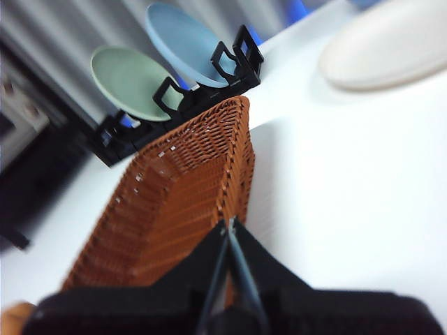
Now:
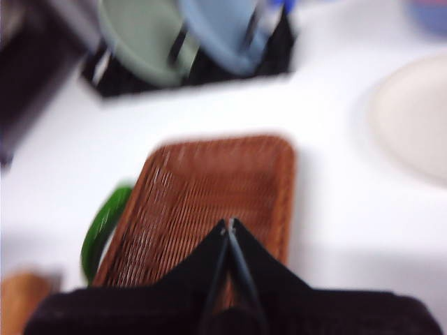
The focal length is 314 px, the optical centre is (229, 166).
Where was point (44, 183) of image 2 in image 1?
[53, 244]
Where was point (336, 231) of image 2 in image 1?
[302, 164]
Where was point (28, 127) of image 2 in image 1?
[48, 212]
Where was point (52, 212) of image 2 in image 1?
[55, 262]
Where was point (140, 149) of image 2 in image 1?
hidden
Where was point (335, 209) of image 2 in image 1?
[299, 150]
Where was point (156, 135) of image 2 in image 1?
hidden
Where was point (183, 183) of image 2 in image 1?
[164, 187]
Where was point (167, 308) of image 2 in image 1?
on the gripper
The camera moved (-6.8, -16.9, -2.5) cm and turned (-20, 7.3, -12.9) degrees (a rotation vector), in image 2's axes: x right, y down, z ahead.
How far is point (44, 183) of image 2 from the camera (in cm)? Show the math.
In image 1: (53, 244)
Lens distortion: small
With the camera's turn undone = (53, 244) rotated by (20, -7.3, 12.9) degrees = (-5, 86)
Parallax in y = 86 - 183 = -97 px
Pixels from centre = 86 - 166 = -80 px
Depth = (focal length * move down - pixels from centre * move ahead) / parallax = (314 * (-16.9) - (-80) * (-2.5)) / (-97) = (-5306.6 - 200) / (-97) = -5506.6 / (-97) = 56.8 cm
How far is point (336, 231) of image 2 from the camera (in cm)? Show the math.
In image 1: (302, 164)
Lens distortion: small
With the camera's turn undone = (302, 164) rotated by (20, -7.3, 12.9) degrees = (275, 65)
Parallax in y = 65 - 231 = -166 px
Pixels from centre = 65 - 166 = -101 px
Depth = (focal length * move down - pixels from centre * move ahead) / parallax = (314 * (-16.9) - (-101) * (-2.5)) / (-166) = (-5306.6 - 252.5) / (-166) = -5559.1 / (-166) = 33.5 cm
